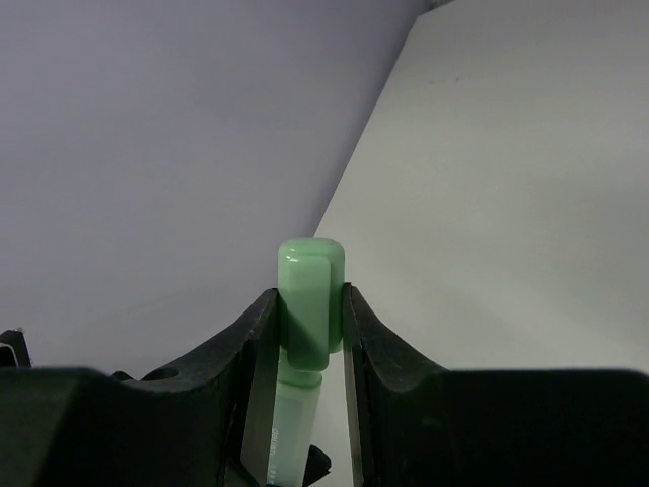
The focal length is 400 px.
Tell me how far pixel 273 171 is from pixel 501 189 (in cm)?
36.5

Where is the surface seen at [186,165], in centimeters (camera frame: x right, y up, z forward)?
(-20.3, 11.7, 57.8)

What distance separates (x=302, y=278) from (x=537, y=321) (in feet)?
0.746

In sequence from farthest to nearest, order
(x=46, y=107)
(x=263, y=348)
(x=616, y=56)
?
(x=46, y=107) > (x=616, y=56) > (x=263, y=348)

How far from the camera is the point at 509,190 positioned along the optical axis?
1.156 ft

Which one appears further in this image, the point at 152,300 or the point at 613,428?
the point at 152,300

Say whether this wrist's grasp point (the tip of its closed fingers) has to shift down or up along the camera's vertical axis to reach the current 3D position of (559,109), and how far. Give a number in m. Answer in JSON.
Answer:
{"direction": "up", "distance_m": 0.137}

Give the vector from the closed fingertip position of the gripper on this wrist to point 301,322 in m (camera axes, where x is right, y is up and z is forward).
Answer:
(-0.003, -0.007, -0.012)

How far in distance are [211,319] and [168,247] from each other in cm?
13.7

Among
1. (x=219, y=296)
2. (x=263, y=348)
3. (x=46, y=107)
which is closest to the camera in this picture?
(x=263, y=348)

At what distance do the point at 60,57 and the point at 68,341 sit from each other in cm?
38.5

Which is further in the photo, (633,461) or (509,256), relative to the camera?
(509,256)

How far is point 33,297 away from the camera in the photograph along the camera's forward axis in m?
0.546

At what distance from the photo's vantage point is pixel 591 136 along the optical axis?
0.305 meters

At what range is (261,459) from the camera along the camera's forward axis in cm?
9.9

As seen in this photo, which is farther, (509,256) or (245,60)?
(245,60)

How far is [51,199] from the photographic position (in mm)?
526

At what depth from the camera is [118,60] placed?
0.516m

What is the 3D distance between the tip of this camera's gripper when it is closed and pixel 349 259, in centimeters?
39.0

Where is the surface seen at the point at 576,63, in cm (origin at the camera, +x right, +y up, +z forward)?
(21.6, 15.8, 34.2)

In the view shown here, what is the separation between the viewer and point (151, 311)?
0.610m

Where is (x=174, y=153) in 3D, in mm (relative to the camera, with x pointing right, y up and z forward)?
(-216, 132, 569)

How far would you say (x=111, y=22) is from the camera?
503mm

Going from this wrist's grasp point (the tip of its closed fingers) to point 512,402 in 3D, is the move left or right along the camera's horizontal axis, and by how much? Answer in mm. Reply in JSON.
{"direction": "right", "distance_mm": 20}

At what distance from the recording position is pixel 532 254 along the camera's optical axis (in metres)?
0.311

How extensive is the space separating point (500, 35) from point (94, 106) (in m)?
0.506

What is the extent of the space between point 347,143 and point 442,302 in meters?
0.371
